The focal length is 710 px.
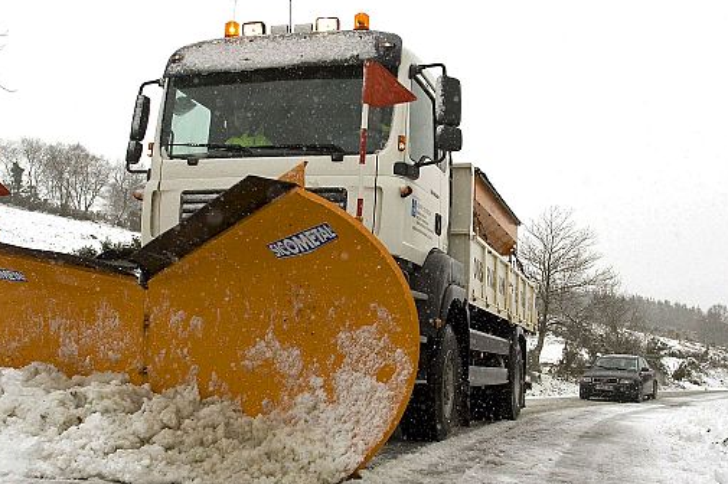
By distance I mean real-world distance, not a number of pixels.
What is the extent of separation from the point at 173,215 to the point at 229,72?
4.19 feet

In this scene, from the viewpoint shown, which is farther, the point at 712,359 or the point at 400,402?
the point at 712,359

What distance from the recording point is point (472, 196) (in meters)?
7.32

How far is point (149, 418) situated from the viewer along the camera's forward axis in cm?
414

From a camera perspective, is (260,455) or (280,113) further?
(280,113)

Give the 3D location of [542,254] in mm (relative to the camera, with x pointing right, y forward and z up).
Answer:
(7695, 30056, -528)

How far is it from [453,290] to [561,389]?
21.6 meters

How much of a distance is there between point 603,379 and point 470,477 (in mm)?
17118

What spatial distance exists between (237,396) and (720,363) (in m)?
56.0

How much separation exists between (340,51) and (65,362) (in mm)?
3058

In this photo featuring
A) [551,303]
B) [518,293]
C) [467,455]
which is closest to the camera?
[467,455]

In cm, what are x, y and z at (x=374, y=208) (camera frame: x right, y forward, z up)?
(8, 516, 24)

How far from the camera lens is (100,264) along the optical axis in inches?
178

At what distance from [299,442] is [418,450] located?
2321mm

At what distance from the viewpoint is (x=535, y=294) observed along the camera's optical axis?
13128 millimetres

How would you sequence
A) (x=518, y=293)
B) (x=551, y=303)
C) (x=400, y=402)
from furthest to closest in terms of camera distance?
1. (x=551, y=303)
2. (x=518, y=293)
3. (x=400, y=402)

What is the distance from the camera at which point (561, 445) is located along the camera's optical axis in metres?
7.51

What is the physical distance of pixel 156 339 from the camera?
4.61m

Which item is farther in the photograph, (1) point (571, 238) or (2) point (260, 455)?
(1) point (571, 238)

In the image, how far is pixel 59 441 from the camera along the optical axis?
4.03m

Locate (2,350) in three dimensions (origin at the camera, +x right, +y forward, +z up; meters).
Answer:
(-2.61, 5.22, -0.79)

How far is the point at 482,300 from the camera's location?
25.2 feet

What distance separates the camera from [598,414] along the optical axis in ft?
45.2
